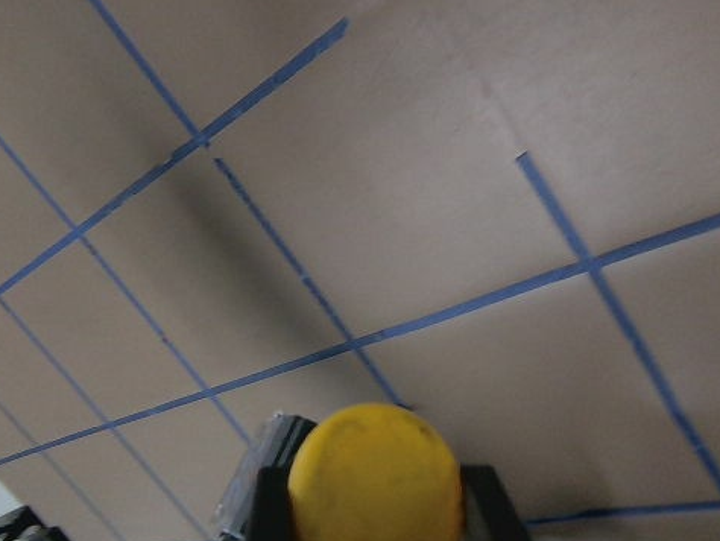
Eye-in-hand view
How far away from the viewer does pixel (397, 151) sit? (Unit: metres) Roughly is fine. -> 0.54 metres.
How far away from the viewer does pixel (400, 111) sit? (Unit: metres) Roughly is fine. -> 0.52 metres.
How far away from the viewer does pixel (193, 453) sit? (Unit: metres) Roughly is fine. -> 0.93 metres.
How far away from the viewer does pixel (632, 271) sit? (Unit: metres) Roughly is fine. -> 0.51 metres.
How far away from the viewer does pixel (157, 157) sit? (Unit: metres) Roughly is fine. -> 0.65 metres.
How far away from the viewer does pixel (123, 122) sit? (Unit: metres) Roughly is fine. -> 0.64 metres.
